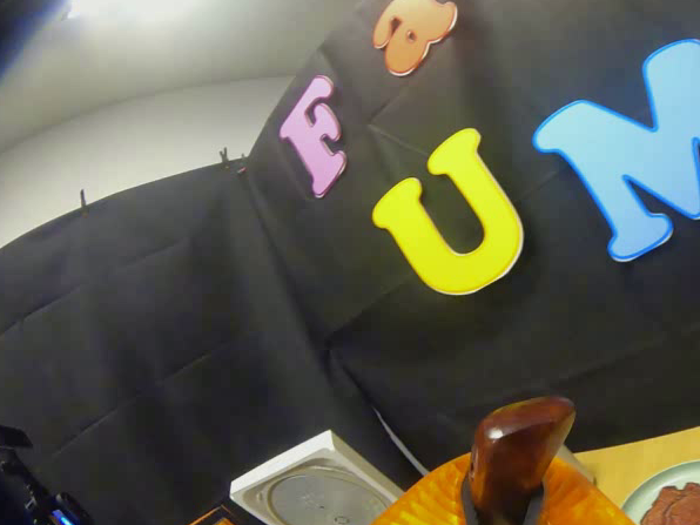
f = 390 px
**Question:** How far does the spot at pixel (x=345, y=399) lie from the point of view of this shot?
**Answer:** The camera is 0.978 m from the spot at pixel (x=345, y=399).

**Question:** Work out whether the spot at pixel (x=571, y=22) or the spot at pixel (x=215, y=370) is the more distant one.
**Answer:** The spot at pixel (x=215, y=370) sits farther back.

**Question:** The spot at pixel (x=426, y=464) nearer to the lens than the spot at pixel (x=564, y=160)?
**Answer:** no

